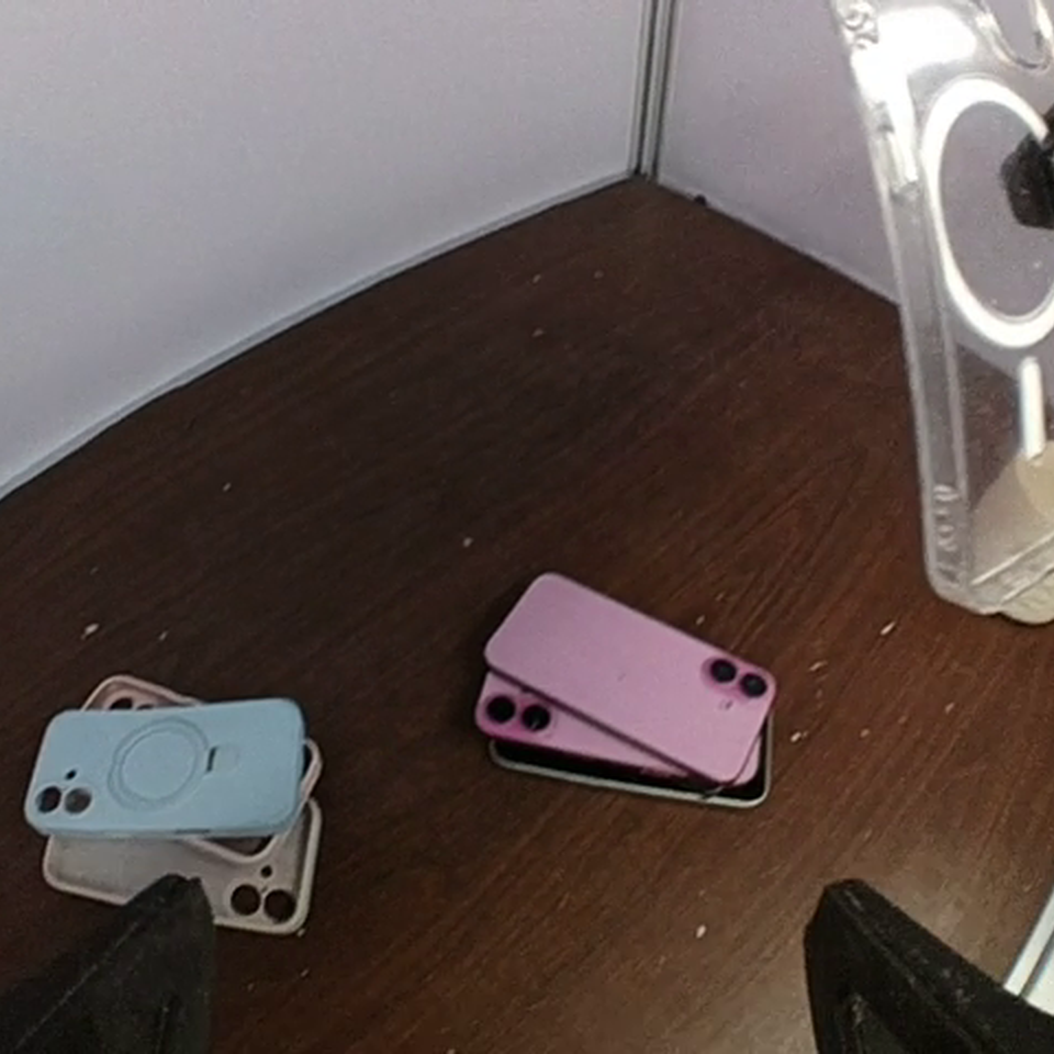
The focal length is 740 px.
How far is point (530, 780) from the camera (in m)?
0.370
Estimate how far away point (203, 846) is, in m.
0.325
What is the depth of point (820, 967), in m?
0.088
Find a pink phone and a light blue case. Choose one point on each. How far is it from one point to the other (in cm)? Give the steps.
Pink phone: pixel (684, 701), depth ≈ 36.1 cm
Light blue case: pixel (209, 769), depth ≈ 33.1 cm
Offset in the image plane ≈ 23.7 cm
Depth offset = 36.1 - 33.1 = 3.0 cm
Straight-line distance = √(offset in the image plane² + depth offset²) = √(23.7² + 3.0²) = 23.9 cm
